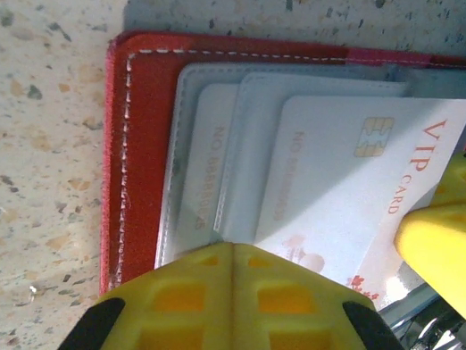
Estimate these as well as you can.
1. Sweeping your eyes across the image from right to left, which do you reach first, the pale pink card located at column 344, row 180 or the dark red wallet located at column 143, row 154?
the pale pink card
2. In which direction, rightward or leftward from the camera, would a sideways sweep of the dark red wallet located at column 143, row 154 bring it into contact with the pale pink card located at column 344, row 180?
rightward
